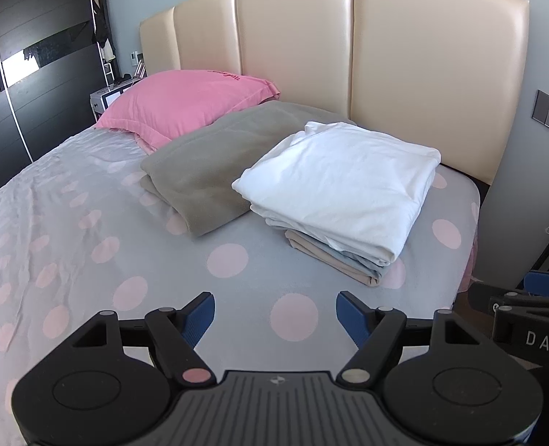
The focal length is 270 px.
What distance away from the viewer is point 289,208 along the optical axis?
35.6 cm

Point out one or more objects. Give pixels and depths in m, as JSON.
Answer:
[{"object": "bed", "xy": [76, 222], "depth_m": 0.530}, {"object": "headboard", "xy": [421, 73], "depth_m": 0.552}]

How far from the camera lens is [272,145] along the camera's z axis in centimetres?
57.0

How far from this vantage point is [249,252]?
419 millimetres

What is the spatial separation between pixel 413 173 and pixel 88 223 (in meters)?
0.665

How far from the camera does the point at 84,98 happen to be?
5.727ft

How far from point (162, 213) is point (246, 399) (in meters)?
0.522

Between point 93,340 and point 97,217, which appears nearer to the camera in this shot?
point 93,340

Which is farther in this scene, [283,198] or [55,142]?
[55,142]

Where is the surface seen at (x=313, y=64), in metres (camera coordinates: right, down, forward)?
(0.121, -0.499, 0.743)

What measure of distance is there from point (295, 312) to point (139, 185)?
1.669 ft

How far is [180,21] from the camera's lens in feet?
3.174

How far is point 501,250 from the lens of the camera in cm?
68.3

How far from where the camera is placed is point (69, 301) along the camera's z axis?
0.355m

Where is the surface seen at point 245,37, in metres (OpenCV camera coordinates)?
(-0.106, -0.684, 0.827)

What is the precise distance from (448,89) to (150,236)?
0.770 meters

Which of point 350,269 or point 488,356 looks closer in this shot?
point 488,356

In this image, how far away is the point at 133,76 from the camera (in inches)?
65.94
